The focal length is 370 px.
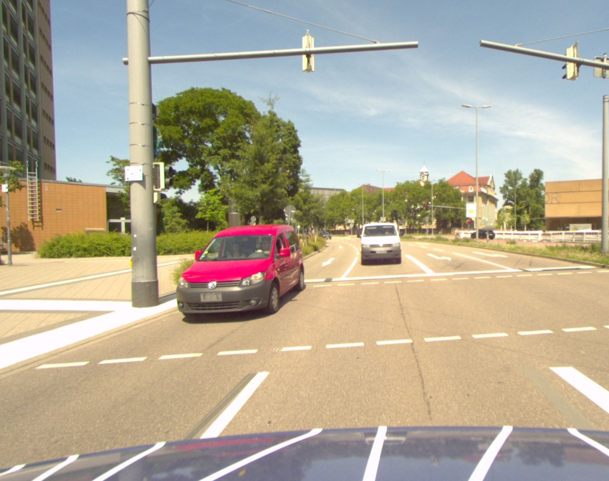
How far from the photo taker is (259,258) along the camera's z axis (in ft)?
27.3

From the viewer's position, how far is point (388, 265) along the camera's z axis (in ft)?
55.5

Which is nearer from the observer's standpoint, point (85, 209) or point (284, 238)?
point (284, 238)

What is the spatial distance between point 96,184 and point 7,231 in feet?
19.4

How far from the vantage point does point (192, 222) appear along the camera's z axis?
56.7 metres

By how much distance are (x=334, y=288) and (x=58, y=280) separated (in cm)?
941

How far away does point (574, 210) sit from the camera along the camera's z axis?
134 feet

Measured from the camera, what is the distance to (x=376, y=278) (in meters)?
13.0

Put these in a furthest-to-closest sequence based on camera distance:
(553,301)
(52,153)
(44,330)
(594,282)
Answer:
(52,153)
(594,282)
(44,330)
(553,301)

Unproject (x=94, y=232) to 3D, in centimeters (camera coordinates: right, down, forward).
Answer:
(-1509, -59, 3193)

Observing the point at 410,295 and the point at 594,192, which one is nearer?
the point at 410,295

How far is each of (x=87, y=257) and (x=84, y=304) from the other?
16330 mm

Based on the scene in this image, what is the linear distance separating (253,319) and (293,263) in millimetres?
2082

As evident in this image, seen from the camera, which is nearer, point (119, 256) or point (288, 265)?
point (288, 265)

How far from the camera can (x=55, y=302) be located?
34.0 ft

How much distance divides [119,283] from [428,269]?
1080cm

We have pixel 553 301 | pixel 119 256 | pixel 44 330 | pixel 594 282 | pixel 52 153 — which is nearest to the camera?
pixel 553 301

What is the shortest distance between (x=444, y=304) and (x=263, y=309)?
3798 mm

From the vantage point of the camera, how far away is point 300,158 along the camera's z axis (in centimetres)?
4833

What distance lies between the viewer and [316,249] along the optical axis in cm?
2992

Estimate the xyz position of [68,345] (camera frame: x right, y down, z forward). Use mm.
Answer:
(-3559, 1660, 6780)

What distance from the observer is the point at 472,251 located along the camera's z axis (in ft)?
74.7

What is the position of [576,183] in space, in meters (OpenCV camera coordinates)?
(34.59, -7.30, 40.82)
